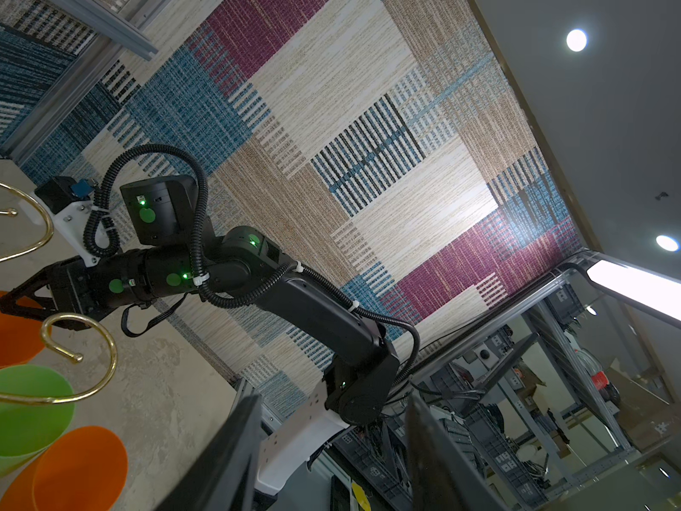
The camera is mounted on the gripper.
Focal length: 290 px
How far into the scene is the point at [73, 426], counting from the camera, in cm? Roughly 42.4 cm from the viewpoint.
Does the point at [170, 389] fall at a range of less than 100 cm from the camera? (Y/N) Y
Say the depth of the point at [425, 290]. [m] I'd say 0.766 m.
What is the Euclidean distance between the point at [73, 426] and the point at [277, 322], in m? Estimated: 0.419 m.
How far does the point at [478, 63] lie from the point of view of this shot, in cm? About 60.4 cm.
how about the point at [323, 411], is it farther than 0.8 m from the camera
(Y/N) N
